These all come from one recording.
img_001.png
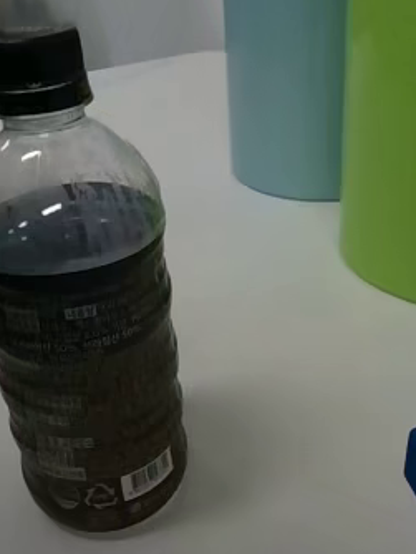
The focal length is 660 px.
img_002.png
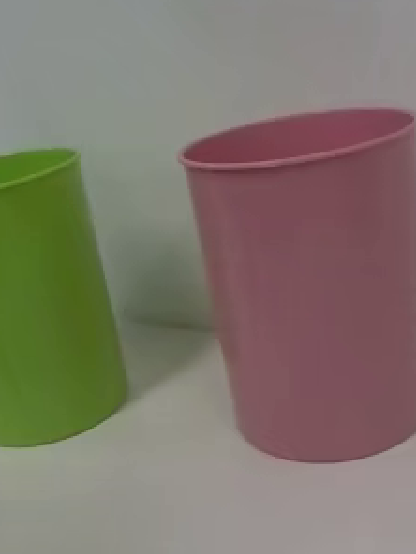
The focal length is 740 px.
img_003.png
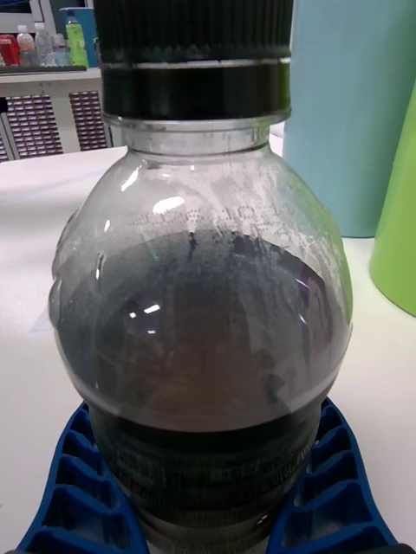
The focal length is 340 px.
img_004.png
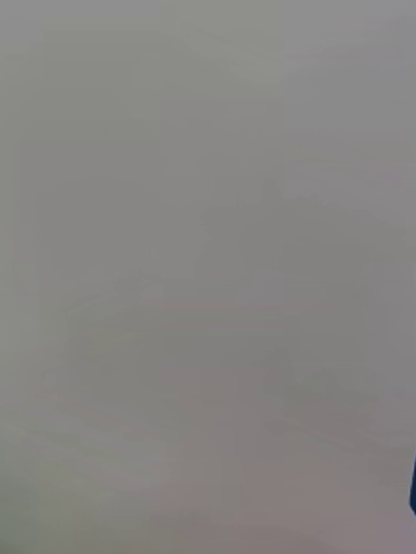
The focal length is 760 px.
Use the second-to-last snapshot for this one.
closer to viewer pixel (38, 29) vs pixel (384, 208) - Pixel (384, 208)
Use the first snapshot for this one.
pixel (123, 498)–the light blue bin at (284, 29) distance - 33.9 cm
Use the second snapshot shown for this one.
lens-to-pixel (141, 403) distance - 65.9 cm
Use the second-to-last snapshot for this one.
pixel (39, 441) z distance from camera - 18.2 cm
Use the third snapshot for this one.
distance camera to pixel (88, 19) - 144.4 cm
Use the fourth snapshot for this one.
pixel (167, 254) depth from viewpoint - 26.2 cm
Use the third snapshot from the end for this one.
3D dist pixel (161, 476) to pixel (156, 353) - 22.3 cm
